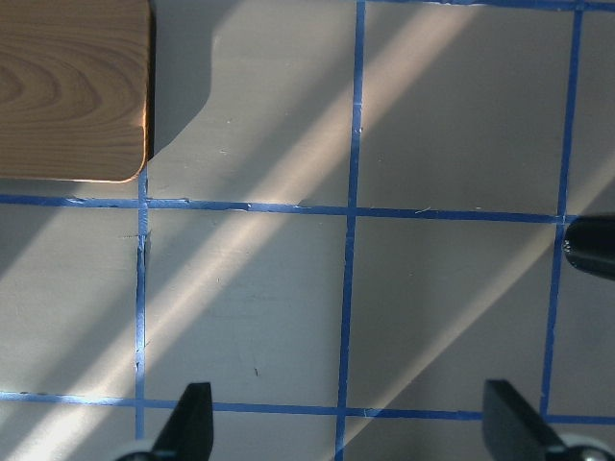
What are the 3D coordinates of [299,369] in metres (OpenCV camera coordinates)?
(-0.015, 0.165, 0.525)

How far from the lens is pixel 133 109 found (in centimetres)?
49.7

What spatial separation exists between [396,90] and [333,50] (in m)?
0.083

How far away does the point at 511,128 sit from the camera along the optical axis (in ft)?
1.648

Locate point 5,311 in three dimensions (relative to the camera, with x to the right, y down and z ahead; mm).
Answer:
(-361, 97, 522)

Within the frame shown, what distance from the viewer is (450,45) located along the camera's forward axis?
496 mm

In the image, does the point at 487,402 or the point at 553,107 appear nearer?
the point at 487,402

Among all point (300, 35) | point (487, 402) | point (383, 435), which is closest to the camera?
point (487, 402)

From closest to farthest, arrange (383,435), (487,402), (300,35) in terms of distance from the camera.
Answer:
(487,402) → (300,35) → (383,435)

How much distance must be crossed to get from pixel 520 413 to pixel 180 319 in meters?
0.455

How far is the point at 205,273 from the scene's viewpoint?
0.517 meters

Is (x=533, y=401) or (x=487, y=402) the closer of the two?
(x=487, y=402)

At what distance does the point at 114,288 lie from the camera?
0.519 metres

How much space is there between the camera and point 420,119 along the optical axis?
502 mm

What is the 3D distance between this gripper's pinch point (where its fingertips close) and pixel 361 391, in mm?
392

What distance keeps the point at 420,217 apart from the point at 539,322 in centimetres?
18.7

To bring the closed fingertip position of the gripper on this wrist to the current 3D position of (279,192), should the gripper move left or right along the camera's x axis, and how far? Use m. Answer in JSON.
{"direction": "left", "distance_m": 0.049}

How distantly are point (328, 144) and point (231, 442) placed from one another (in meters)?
0.371

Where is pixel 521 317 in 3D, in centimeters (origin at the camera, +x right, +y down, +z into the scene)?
(24.4, 10.3, 51.8)

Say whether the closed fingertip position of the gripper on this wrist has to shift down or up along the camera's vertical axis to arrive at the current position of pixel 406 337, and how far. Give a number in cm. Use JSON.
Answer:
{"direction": "down", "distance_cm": 6.8}

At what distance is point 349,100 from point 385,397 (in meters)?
0.348

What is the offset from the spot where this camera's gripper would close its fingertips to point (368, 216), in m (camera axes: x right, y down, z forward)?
(0.053, -0.073, 0.350)

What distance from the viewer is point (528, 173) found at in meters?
0.506

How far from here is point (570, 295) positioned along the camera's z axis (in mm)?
516

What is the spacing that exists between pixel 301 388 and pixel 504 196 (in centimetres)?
32.6

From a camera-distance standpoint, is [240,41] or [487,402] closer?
[487,402]

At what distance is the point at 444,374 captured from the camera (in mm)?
524
